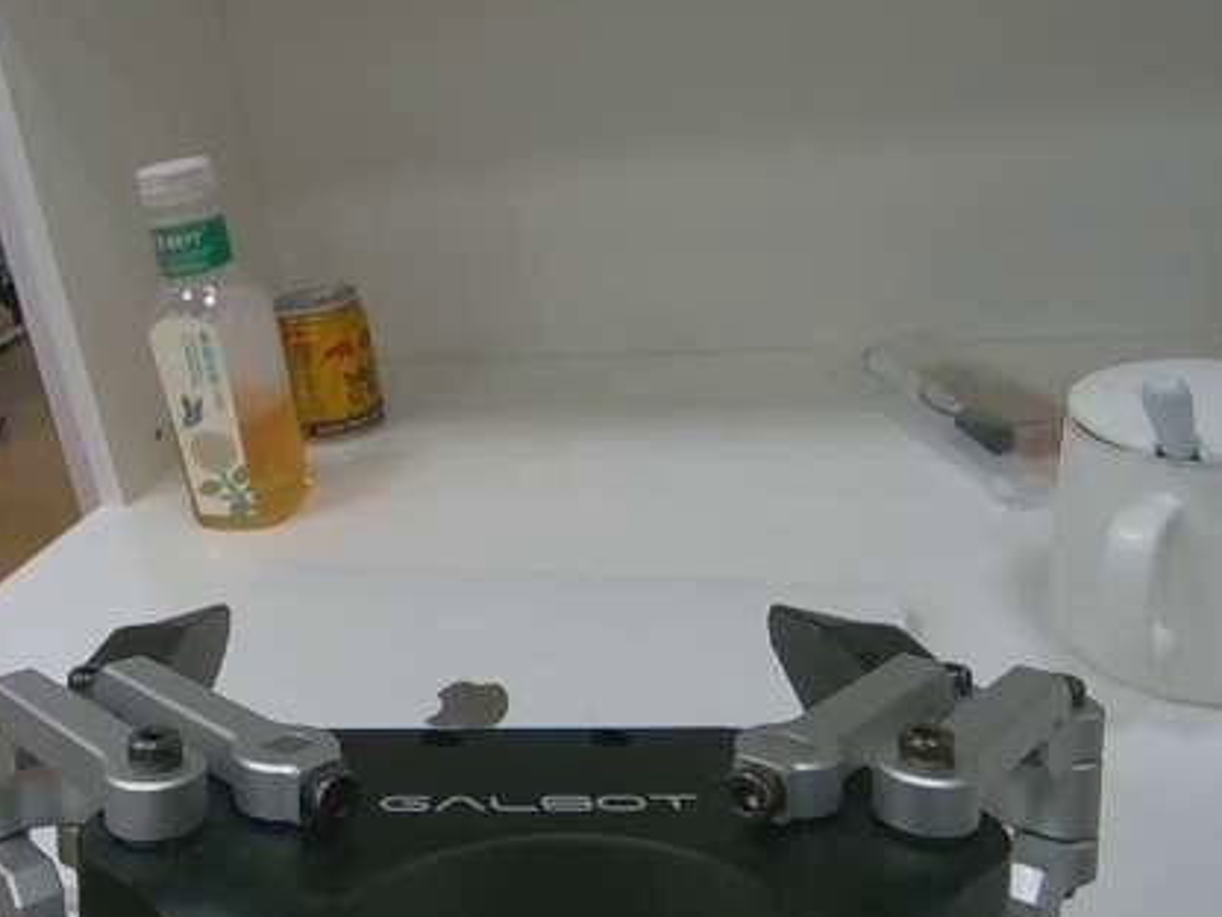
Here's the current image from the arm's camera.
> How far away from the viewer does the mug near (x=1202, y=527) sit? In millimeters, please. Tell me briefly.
The range from the camera to the mug near (x=1202, y=527) is 368 mm.
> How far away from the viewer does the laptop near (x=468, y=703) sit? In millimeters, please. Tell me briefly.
The range from the camera to the laptop near (x=468, y=703) is 438 mm.
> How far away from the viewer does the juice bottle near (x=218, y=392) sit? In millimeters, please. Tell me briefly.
The range from the camera to the juice bottle near (x=218, y=392) is 615 mm.
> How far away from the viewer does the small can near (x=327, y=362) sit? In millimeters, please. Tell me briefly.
The range from the camera to the small can near (x=327, y=362) is 726 mm.
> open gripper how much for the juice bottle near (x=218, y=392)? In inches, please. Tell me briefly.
The juice bottle near (x=218, y=392) is roughly 2.7 in across.
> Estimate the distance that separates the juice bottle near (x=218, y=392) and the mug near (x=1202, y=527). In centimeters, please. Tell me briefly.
Between the juice bottle near (x=218, y=392) and the mug near (x=1202, y=527), the distance is 44.1 cm.
